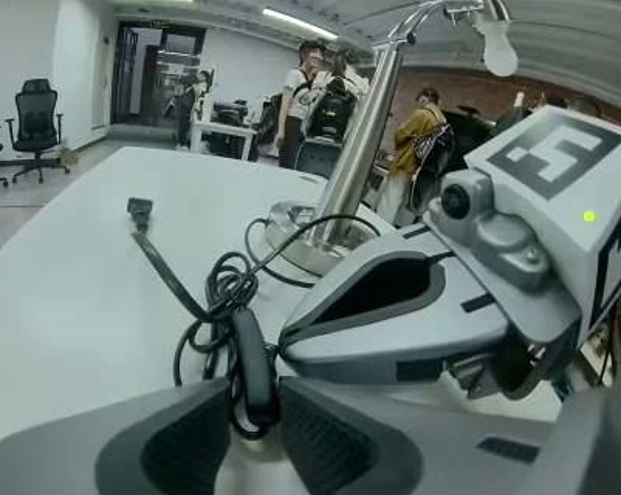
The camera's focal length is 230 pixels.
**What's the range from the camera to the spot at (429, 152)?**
about 1.968m

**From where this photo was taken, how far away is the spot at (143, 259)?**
about 0.167m

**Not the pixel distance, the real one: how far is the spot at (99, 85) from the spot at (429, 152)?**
about 5.144m

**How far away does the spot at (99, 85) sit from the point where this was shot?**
about 2.663m

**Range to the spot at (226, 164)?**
about 0.538m

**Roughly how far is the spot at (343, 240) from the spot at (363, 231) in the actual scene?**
about 0.056m

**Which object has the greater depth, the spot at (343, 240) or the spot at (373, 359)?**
the spot at (343, 240)

